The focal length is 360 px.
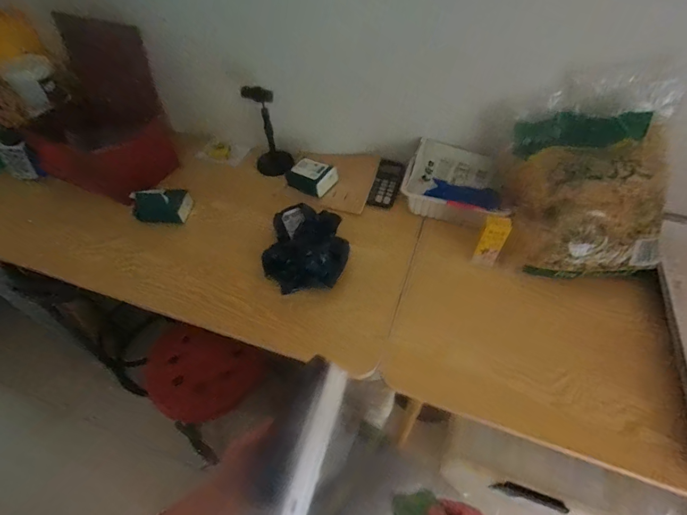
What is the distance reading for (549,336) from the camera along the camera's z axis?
0.685 m

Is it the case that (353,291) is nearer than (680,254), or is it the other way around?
(353,291)

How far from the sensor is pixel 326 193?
37.56 inches

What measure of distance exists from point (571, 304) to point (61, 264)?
4.282 ft

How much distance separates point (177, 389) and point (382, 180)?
31.40 inches

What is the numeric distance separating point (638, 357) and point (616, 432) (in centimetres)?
15.1

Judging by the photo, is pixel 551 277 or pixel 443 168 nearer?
pixel 551 277

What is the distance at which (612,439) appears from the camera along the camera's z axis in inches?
23.56

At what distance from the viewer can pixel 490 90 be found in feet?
2.670

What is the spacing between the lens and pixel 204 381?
3.195ft

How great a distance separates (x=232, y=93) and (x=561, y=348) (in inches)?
39.79

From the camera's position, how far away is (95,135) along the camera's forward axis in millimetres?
995

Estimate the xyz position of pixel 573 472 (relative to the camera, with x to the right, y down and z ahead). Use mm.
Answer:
(582, 544, 900)

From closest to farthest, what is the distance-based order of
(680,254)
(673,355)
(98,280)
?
(673,355)
(680,254)
(98,280)

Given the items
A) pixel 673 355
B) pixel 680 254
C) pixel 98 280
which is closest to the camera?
pixel 673 355

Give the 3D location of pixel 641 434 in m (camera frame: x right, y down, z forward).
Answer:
(0.494, 0.295, 0.591)

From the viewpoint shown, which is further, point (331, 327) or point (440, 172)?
point (440, 172)

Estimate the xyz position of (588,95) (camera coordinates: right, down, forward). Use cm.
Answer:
(47.5, -31.4, 68.9)

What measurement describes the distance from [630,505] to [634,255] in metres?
0.615

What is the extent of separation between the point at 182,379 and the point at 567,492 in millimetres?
1047

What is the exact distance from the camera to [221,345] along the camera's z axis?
1.000 metres

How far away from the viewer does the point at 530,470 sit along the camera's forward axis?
0.927 meters

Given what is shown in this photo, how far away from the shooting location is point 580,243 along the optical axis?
70.6 cm
